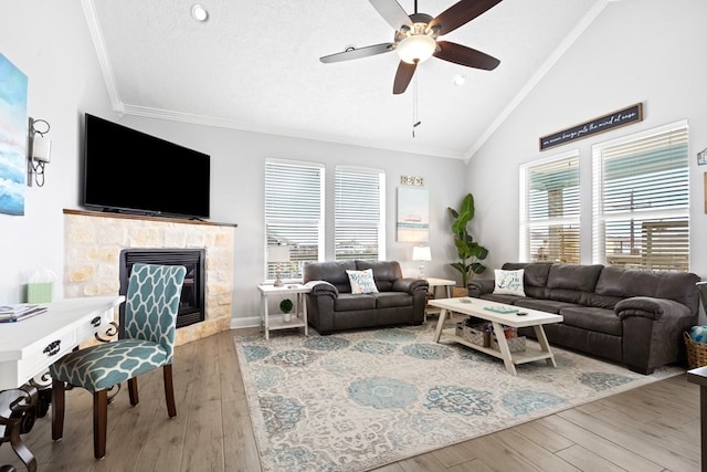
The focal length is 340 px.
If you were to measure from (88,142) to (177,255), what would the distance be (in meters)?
1.44

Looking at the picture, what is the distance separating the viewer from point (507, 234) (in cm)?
565

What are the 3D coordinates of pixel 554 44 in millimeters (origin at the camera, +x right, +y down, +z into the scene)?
(2661, -2536, 4523)

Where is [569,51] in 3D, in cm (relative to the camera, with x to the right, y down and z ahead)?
(290, -248, 458)

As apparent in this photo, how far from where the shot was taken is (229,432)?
208 centimetres

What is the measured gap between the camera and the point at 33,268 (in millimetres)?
2352

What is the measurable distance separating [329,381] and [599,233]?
3937mm

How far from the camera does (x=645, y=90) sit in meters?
3.86

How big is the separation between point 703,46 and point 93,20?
19.4 ft

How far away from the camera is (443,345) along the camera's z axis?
152 inches

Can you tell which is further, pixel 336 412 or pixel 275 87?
pixel 275 87

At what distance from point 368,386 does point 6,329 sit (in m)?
2.22

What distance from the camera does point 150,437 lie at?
6.66 feet

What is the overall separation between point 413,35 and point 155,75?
121 inches

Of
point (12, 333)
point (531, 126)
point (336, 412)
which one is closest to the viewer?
point (12, 333)

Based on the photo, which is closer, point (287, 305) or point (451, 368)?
point (451, 368)

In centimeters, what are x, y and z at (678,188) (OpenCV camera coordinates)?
(348, -51, 365)

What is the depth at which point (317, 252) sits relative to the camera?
211 inches

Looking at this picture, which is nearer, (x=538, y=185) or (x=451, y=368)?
(x=451, y=368)

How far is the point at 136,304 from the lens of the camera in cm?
243

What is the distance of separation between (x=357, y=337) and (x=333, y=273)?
108cm

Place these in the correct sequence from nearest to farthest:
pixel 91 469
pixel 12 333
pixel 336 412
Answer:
pixel 12 333
pixel 91 469
pixel 336 412

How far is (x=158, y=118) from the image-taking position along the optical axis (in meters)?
4.43
